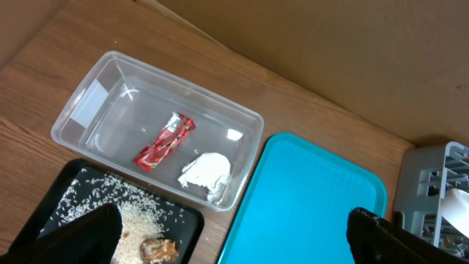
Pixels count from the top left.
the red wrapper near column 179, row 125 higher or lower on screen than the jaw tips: Higher.
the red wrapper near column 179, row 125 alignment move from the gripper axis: 11.2 centimetres left, 12.6 centimetres down.
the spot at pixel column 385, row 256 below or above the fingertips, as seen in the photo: Below.
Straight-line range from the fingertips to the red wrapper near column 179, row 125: 40.2 centimetres.
